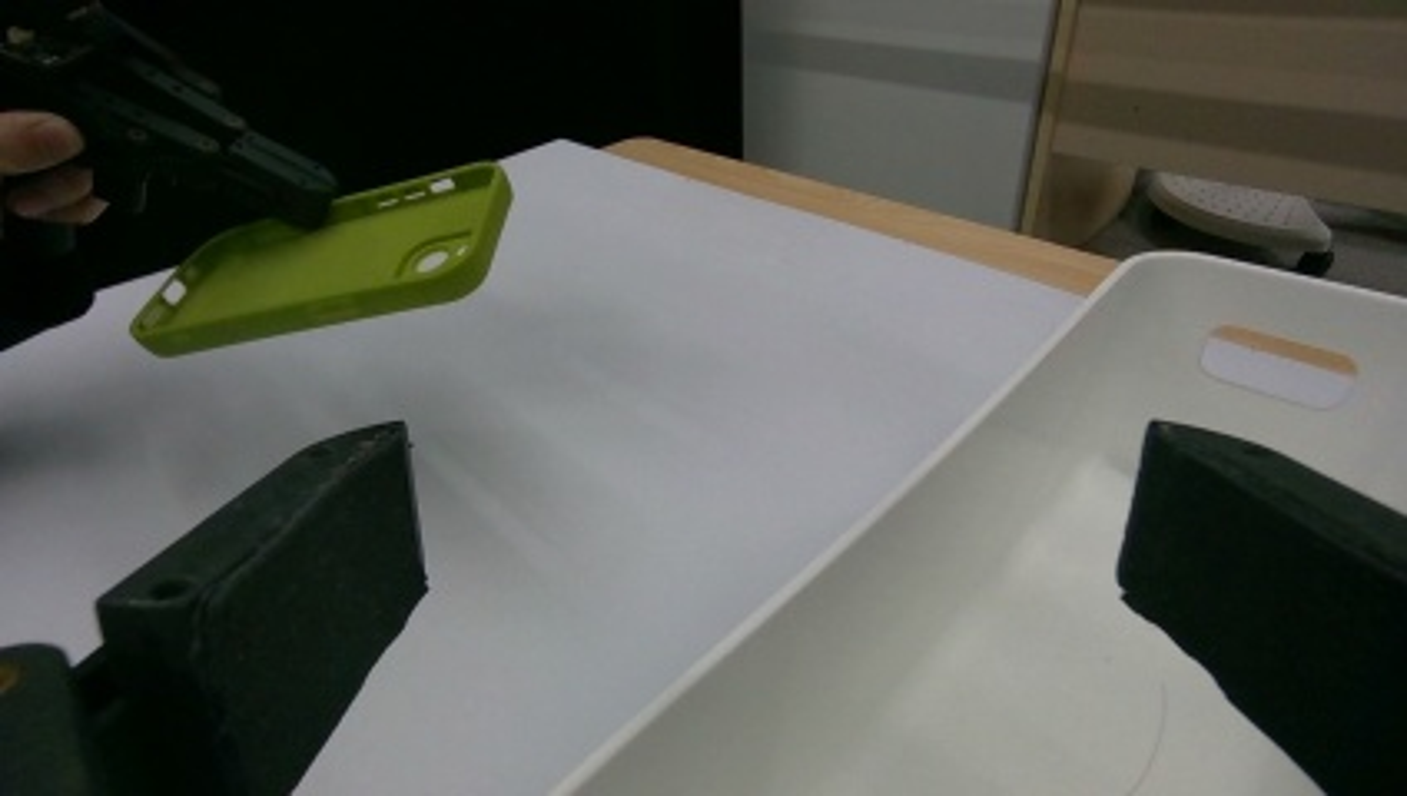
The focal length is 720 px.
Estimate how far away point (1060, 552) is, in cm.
26.2
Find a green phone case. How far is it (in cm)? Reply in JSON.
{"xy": [277, 280], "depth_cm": 28.8}
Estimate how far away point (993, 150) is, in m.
1.443
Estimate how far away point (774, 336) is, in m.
0.397
